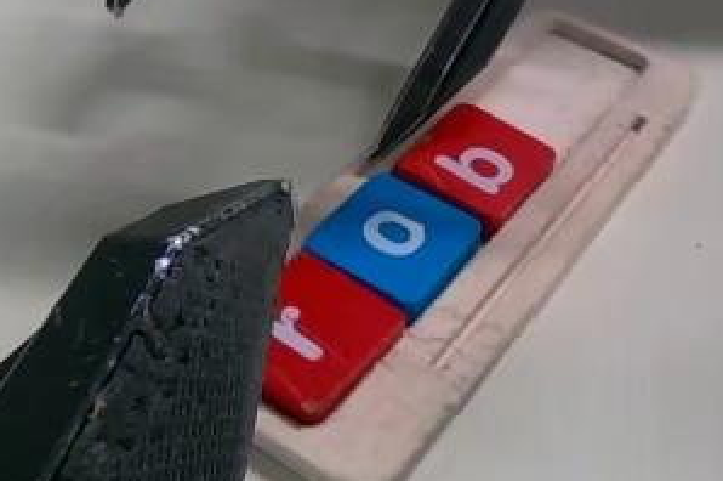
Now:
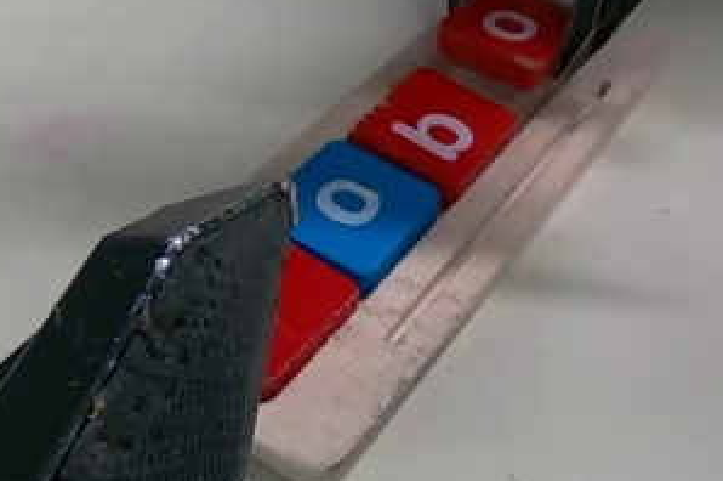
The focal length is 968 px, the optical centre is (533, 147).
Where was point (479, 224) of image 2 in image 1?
[519, 255]
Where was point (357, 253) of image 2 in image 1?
[403, 283]
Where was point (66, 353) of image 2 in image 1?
on the gripper
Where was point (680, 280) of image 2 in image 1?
[713, 312]
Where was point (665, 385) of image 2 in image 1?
[698, 414]
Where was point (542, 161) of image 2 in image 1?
[579, 194]
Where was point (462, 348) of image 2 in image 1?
[502, 375]
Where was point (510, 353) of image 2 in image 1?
[548, 380]
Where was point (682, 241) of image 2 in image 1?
[715, 274]
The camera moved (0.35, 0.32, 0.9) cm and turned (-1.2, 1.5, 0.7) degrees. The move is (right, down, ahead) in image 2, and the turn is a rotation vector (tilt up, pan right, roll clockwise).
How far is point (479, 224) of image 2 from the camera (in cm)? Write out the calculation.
Match in image 1: (519, 255)
Lens distortion: small
Corrected for the turn = (519, 255) rotated by (1.2, -1.5, -0.7) degrees = (495, 235)
Parallax in x = 495 - 479 = 16 px
Pixels from centre = 495 - 533 = -38 px
Depth = (focal length * move right - pixels from centre * move ahead) / parallax = (968 * 0.35 - (-38) * 0.9) / 16 = (338.8 - (-34.2)) / 16 = 373 / 16 = 23.3 cm
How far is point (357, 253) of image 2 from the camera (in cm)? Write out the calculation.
Match in image 1: (403, 283)
Lens distortion: small
Corrected for the turn = (403, 283) rotated by (1.2, -1.5, -0.7) degrees = (379, 265)
Parallax in x = 379 - 357 = 22 px
Pixels from centre = 379 - 533 = -154 px
Depth = (focal length * move right - pixels from centre * move ahead) / parallax = (968 * 0.35 - (-154) * 0.9) / 22 = (338.8 - (-138.6)) / 22 = 477.4 / 22 = 21.7 cm
